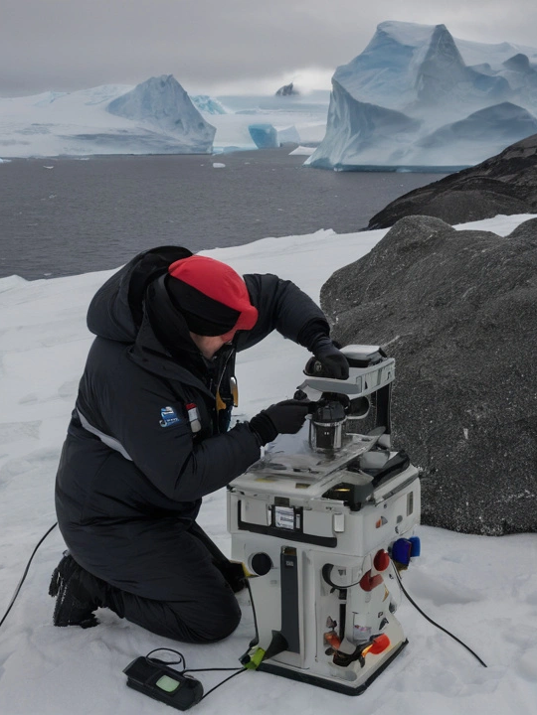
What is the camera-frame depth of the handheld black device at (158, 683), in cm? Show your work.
Edge pixels: (127, 665), (200, 700)
True span across the line of sight ≈ 24.5 cm
Span in pixels = sqrt((200 - 127)^2 + (700 - 665)^2) = 81 px
Focal length ≈ 800 px
Distance = focal length * true span / span in pixels = 800 * 24.5 / 81 = 242.0 cm
